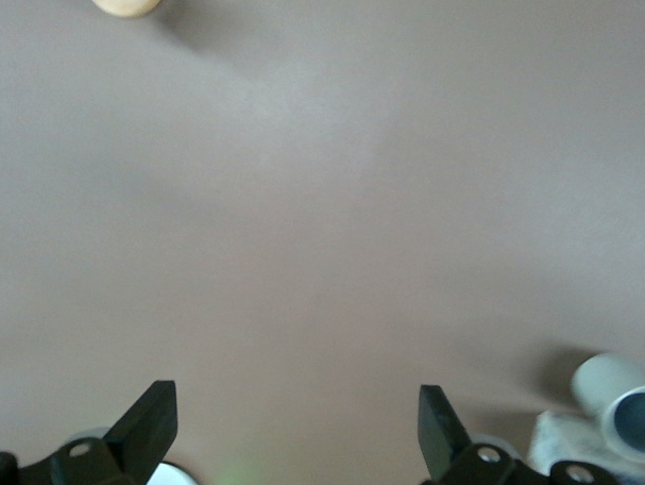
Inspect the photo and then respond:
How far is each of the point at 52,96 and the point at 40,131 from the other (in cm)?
5.7

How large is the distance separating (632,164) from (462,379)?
0.338m

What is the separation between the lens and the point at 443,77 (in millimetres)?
510

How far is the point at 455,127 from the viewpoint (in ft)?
1.691

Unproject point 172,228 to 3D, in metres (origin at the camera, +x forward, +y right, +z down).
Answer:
(0.612, -0.222, -0.021)

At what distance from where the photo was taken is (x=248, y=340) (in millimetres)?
614

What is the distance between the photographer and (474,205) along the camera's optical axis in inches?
20.63

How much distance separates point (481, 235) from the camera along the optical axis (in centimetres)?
52.7

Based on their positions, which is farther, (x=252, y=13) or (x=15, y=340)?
(x=15, y=340)

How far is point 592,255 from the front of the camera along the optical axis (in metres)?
0.505

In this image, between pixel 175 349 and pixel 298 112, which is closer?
pixel 298 112

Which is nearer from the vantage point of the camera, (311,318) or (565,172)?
(565,172)

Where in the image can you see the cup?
(621, 399)

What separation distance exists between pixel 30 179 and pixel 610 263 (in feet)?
2.754

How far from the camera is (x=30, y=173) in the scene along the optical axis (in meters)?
0.647

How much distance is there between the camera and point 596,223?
49.9cm

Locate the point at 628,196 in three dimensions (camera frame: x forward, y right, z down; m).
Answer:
(0.488, 0.366, -0.055)

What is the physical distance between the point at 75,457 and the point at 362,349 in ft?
1.655
